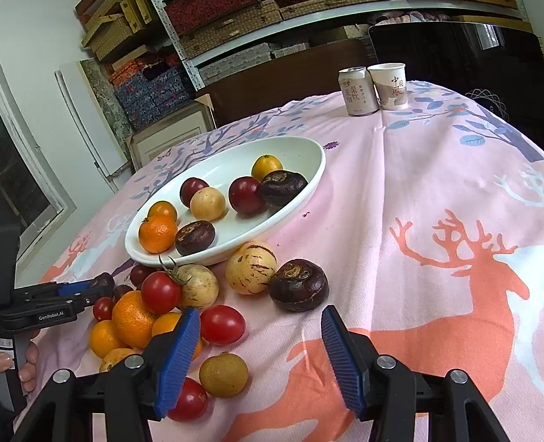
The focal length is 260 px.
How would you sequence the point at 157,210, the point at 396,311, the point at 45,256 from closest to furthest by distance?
the point at 396,311, the point at 157,210, the point at 45,256

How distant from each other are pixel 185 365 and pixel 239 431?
64 mm

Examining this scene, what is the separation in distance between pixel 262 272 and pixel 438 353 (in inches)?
4.92

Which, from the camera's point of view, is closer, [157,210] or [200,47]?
[157,210]

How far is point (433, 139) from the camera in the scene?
27.3cm

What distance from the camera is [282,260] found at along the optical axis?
0.706 ft

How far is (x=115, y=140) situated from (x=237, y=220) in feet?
5.28

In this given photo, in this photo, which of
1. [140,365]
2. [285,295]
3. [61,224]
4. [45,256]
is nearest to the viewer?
[140,365]

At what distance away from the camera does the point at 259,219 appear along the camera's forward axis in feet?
0.86

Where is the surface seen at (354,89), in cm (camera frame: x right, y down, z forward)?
(15.1, -24.1, 42.0)

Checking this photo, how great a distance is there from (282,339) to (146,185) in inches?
21.14

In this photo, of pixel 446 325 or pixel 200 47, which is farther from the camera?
pixel 200 47

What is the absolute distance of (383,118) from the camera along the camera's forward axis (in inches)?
15.49

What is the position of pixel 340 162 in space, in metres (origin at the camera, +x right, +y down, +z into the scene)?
(0.087, -0.075, 0.319)

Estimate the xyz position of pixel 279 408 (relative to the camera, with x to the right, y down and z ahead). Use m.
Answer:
(0.005, 0.100, 0.115)

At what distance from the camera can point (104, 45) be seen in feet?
3.76

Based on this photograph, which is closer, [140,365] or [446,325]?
[140,365]

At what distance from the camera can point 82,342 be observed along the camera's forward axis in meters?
0.21

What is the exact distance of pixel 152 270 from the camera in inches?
9.49

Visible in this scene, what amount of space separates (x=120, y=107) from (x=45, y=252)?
3.494 ft

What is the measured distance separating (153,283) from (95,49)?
189.0 cm

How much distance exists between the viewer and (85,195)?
4.061ft

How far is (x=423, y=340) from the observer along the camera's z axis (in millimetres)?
114
